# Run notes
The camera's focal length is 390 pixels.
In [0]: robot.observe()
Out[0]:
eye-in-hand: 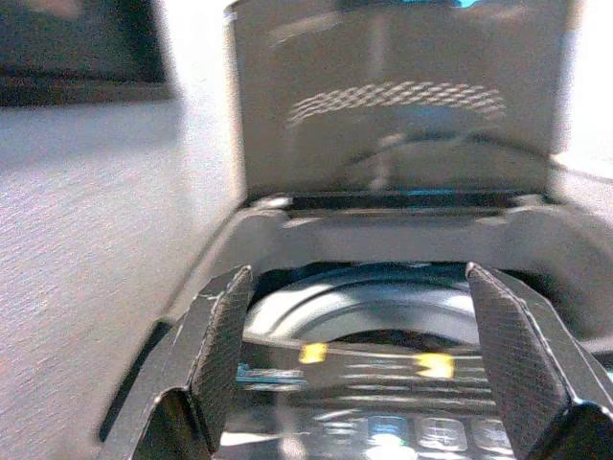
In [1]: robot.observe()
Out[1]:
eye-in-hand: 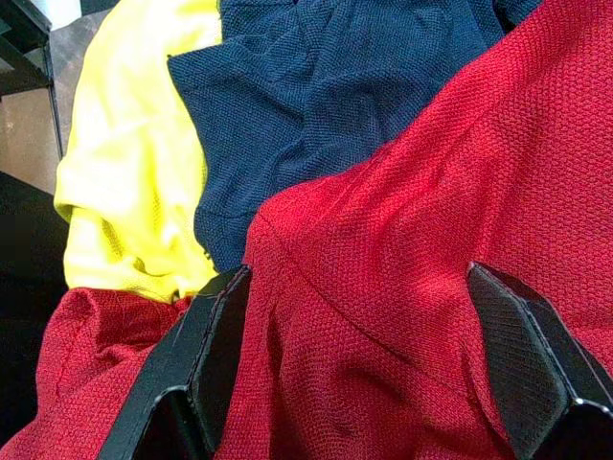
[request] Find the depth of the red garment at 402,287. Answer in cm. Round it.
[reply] Somewhere near 11 cm.
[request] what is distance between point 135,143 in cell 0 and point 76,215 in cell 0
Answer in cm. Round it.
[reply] Around 15 cm.
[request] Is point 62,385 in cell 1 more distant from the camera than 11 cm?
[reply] yes
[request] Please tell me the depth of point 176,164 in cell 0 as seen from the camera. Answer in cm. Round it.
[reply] 67 cm, roughly.
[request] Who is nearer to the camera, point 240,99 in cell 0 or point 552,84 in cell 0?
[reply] Point 552,84 in cell 0 sits closer.
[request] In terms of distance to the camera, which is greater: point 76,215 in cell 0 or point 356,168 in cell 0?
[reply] Point 356,168 in cell 0, it's more distant.
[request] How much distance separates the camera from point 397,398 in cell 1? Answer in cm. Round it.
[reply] Close to 10 cm.
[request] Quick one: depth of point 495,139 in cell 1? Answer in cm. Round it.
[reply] It's about 10 cm away.
